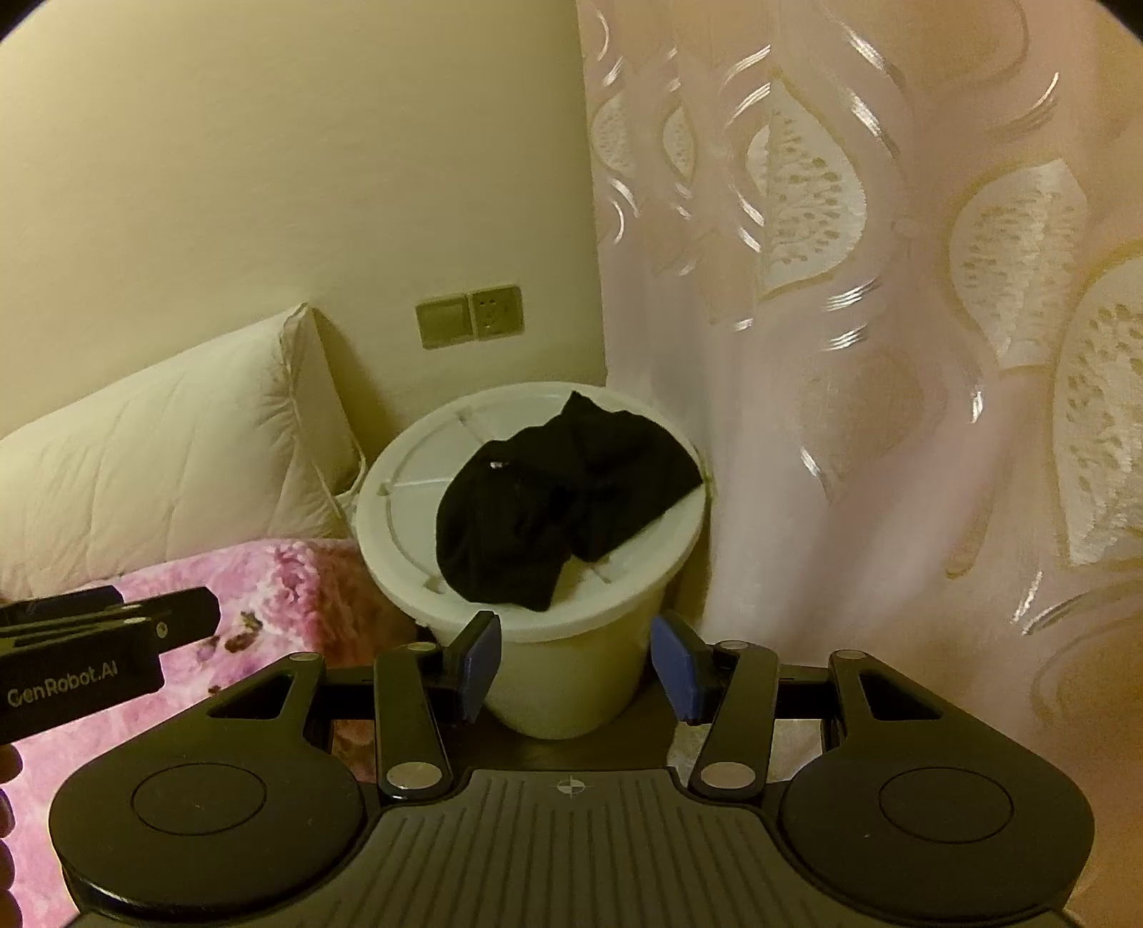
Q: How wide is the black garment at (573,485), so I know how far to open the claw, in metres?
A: 0.187 m
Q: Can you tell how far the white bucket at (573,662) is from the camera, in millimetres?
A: 687 mm
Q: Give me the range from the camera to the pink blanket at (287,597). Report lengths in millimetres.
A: 650 mm
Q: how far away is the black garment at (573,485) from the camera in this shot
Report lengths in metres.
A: 0.631 m
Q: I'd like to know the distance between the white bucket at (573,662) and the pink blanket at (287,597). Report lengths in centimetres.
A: 40.4 cm
